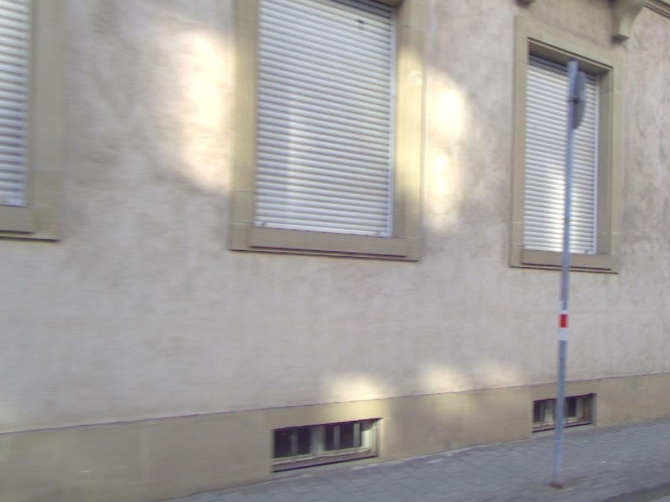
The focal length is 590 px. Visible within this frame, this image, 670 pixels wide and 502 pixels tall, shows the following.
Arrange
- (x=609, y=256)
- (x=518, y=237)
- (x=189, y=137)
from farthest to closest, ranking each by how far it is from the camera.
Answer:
(x=609, y=256) → (x=518, y=237) → (x=189, y=137)

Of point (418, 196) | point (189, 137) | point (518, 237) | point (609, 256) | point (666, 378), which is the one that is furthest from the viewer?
point (666, 378)

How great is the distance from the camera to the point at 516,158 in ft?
18.8

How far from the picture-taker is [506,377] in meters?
5.65

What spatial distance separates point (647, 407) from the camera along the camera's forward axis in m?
6.64

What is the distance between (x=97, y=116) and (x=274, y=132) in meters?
1.31

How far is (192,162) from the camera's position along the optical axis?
4300 mm

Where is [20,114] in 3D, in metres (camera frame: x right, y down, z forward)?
(-1.92, -0.80, 3.85)

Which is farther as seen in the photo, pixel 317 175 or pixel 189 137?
pixel 317 175

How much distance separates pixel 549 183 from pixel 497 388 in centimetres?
226

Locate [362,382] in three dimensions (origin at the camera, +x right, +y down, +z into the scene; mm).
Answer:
(238, 1061, 4866)

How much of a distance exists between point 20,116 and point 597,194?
5595 millimetres

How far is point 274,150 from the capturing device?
4777 millimetres

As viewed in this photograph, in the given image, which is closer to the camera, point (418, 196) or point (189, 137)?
point (189, 137)

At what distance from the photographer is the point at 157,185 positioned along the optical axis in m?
4.19

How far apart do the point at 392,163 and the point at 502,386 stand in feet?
7.71

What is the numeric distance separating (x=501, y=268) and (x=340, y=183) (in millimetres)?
1840

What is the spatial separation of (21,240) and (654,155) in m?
6.68

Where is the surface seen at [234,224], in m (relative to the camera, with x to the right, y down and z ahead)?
(-0.73, -0.18, 4.41)

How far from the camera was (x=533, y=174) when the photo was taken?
20.2ft

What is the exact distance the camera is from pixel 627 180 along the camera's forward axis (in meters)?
6.61

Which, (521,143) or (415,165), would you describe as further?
(521,143)

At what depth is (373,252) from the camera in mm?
4953
